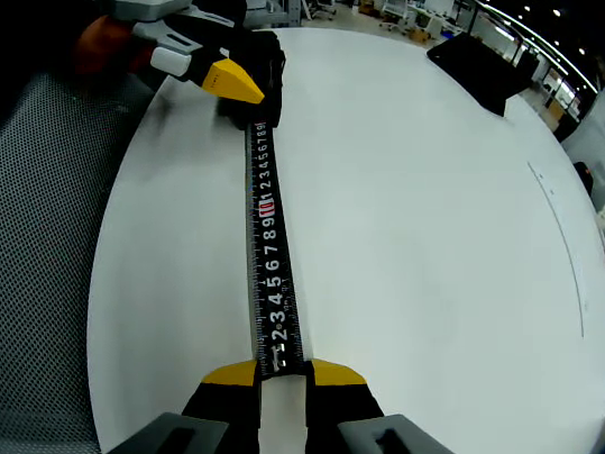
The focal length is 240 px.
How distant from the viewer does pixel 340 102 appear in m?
0.230

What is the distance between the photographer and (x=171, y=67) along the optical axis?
13.6 centimetres

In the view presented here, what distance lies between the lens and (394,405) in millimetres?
110

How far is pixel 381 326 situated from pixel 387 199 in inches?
3.71

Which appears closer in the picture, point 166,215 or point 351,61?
point 166,215

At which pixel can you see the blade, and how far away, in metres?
(262, 239), 0.141 metres

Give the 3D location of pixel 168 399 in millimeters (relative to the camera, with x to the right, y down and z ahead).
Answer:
(-82, 107, 102)

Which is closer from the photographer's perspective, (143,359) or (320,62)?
(143,359)

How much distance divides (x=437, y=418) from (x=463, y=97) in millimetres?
428

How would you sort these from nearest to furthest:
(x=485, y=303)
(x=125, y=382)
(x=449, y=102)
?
(x=125, y=382)
(x=485, y=303)
(x=449, y=102)

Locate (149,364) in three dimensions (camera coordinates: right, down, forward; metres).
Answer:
(-0.097, 0.088, 0.110)

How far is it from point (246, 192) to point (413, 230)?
127mm

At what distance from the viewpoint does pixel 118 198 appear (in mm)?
166

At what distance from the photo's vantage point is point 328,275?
14.6cm

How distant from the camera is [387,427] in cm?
4.7

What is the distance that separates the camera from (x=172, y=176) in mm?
177

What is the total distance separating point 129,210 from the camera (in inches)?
6.31

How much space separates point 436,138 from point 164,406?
33.5cm
